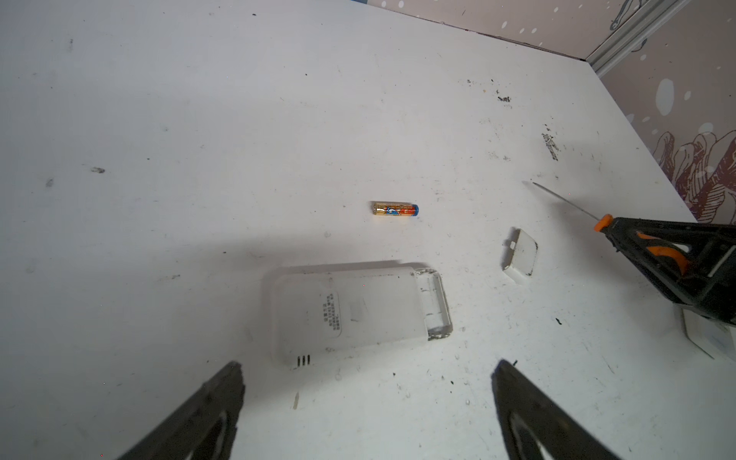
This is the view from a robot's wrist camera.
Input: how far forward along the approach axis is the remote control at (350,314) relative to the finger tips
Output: Approximately 0.068 meters
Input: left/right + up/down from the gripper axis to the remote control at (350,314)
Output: 0.009 meters left; 0.040 meters down
